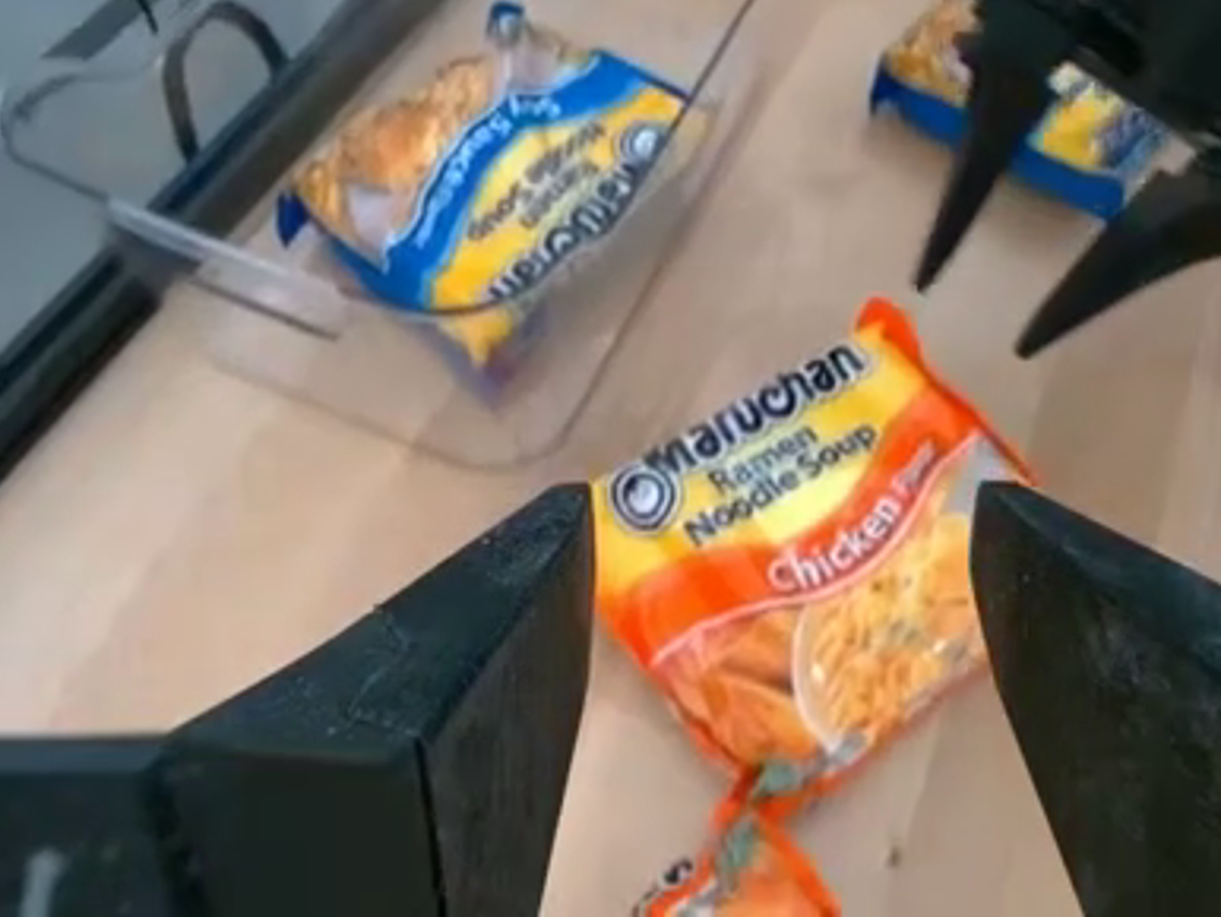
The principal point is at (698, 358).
> quick one: x, y, z of the round logo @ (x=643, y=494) from the camera in cm? axes x right, y down, z forward.
-1.6, 3.9, 29.5
